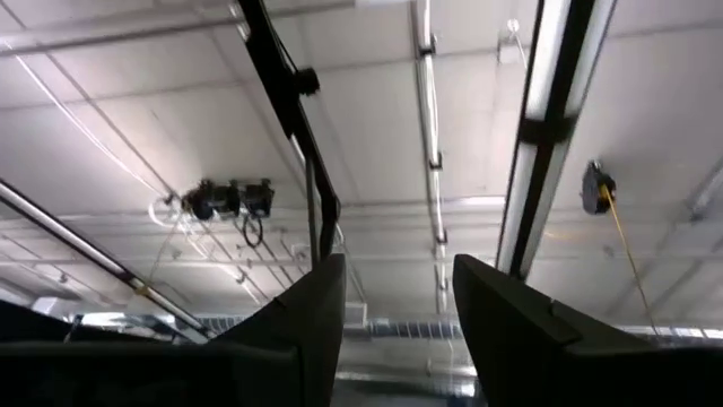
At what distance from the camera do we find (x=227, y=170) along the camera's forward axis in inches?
95.62

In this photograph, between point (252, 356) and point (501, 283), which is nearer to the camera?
point (252, 356)

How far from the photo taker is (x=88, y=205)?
111.58 inches

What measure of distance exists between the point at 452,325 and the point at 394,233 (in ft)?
4.864

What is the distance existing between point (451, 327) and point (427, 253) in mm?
1163

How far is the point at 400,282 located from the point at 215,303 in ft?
6.707

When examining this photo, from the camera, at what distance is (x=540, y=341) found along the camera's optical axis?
0.062 m

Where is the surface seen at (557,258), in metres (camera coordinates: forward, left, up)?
(2.957, -1.575, -0.426)

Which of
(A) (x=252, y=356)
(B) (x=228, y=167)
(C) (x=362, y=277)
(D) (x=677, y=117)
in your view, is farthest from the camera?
(C) (x=362, y=277)

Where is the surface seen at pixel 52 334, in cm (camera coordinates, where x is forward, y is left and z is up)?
(196.4, 168.8, -69.5)

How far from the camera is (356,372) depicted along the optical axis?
497.7 centimetres

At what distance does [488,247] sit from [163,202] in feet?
8.416

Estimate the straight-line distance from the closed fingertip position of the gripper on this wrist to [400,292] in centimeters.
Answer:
360.8

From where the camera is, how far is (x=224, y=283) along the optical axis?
3.605 metres

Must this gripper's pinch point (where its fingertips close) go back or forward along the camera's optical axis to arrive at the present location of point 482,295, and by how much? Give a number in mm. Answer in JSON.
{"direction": "back", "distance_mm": 25}

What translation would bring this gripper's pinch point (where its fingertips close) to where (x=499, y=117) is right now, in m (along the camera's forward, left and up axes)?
(1.880, -0.732, 0.503)

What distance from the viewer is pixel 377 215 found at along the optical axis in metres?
2.817

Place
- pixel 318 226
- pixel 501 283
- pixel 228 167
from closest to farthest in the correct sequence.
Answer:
pixel 501 283 < pixel 318 226 < pixel 228 167

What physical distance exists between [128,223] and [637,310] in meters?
4.607

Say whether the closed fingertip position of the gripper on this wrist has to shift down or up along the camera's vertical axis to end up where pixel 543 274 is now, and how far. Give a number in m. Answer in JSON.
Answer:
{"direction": "down", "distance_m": 0.570}

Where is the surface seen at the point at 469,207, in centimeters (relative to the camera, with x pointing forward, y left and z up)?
(265.0, -76.5, -1.1)

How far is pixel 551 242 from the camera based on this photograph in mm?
2812

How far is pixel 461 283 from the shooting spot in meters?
0.099

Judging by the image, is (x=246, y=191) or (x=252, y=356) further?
(x=246, y=191)

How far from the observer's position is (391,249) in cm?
314.1

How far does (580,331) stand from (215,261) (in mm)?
3577
